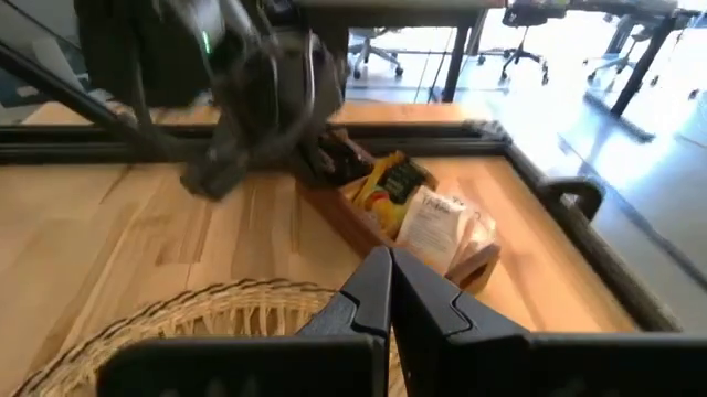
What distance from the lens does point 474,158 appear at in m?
0.535

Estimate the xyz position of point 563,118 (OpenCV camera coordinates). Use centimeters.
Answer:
(150.2, -60.2, 262.7)

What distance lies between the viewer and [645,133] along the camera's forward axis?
2.509 m

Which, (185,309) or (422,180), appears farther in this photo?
(422,180)

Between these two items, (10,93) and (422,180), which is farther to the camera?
(10,93)

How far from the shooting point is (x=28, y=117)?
0.519 m

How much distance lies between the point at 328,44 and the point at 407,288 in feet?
2.421

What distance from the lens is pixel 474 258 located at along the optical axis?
0.295 meters

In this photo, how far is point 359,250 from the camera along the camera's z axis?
370 mm

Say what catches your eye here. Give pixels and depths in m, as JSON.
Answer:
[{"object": "box", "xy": [409, 215], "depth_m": 0.341}]

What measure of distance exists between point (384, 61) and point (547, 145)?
5.211 ft

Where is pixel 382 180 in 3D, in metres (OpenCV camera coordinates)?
(0.024, -0.021, 0.383)

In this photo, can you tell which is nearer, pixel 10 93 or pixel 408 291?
pixel 408 291

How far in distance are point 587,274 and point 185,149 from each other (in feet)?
1.645

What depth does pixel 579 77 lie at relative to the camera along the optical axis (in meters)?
3.321

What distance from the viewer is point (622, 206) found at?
6.067ft

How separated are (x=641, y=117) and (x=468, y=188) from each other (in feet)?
9.998

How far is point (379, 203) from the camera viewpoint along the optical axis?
376 millimetres
